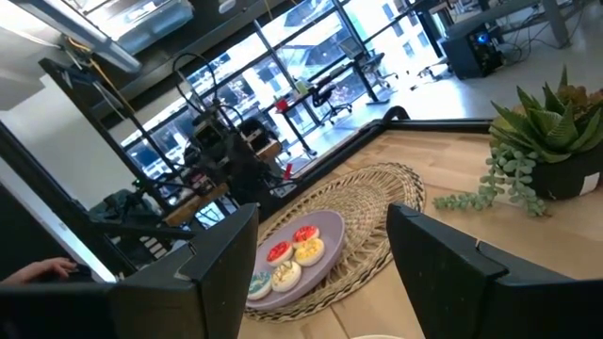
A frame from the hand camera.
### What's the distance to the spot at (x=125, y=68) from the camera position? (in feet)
12.1 ft

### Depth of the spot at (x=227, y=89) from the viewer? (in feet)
13.7 ft

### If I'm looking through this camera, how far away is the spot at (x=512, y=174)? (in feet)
1.0 ft

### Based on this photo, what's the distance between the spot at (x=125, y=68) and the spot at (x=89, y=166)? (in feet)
4.3 ft

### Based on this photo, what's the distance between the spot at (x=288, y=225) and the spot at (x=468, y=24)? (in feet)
11.2 ft

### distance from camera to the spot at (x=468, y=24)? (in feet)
10.0 ft

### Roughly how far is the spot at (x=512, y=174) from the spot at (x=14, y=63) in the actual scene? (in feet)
14.3 ft

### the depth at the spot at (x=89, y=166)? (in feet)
10.4 ft

